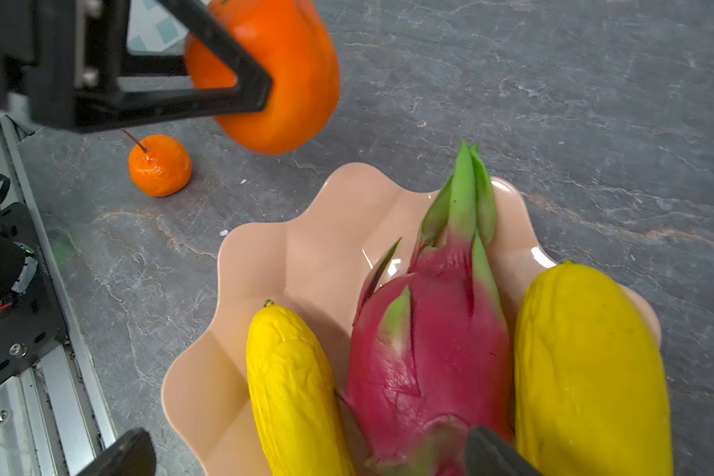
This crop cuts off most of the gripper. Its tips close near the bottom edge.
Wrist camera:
In this wrist-cam shot, is the dragon fruit near <430, 385> on the left or the right side of the fingers? Use a full sentence. -> Aligning the TCP with the dragon fruit near <430, 385> requires a shift to the right.
In this wrist-cam shot, is the orange near <161, 169> on the left or the right side of the fingers? Use a full sentence. -> Aligning the TCP with the orange near <161, 169> requires a shift to the left.
In this wrist-cam shot, is the yellow fruit near <593, 404> on the left or the right side of the fingers? Use a full sentence. -> Aligning the TCP with the yellow fruit near <593, 404> requires a shift to the right.
how far sideways is the fruit bowl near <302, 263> from the tool tip
Use a full sentence. -> Measured sideways from the fingers, the position of the fruit bowl is 0.1 inches left.
by how far is the orange near <161, 169> above or below the gripper axis in the wrist cam image
Use a full sentence. -> Measured in the wrist cam image, the orange near <161, 169>'s vertical distance from the end effector's aim line is 0.7 inches up.
Give the depth of the yellow fruit near <593, 404> relative to the camera. Use a full sentence. -> In this image, the depth of the yellow fruit near <593, 404> is roughly 4.9 inches.
Along the approach direction, how far is the dragon fruit near <430, 385> past the fingertips? Use a full sentence. -> In the gripper's forward direction, the gap from the tips to the dragon fruit near <430, 385> measures 1.8 inches.
how far is the fruit bowl in front of gripper along the direction its pointing
Use a full sentence. -> Measured along the approach axis, the fingertips are short of the fruit bowl by 6.3 inches.
